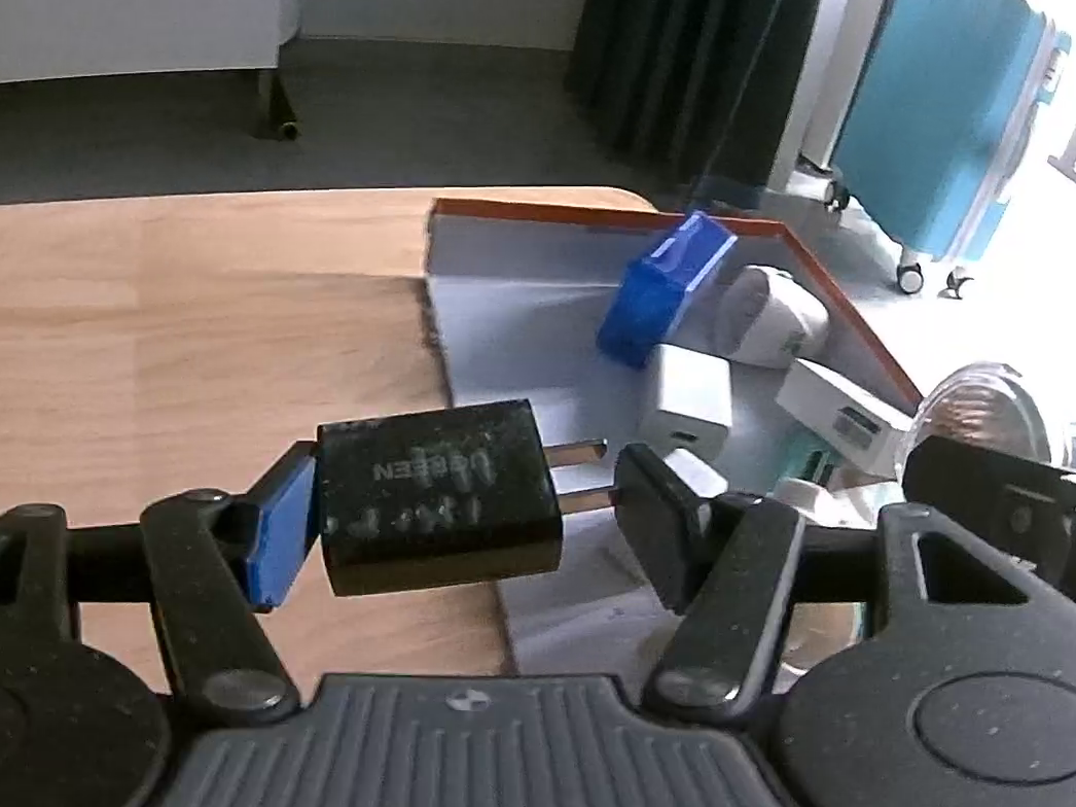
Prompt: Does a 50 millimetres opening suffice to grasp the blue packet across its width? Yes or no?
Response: yes

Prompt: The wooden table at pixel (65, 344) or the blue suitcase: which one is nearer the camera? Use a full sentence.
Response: Between the wooden table and the blue suitcase, the one that comes first in depth is the wooden table.

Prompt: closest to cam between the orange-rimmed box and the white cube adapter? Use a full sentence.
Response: Of the orange-rimmed box and the white cube adapter, the one in front from the camera's view is the white cube adapter.

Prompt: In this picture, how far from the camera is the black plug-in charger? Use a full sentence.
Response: The distance between the lens and the black plug-in charger is 131 millimetres.

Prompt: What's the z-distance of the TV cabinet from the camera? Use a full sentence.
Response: The scene depth at the TV cabinet is 999 millimetres.

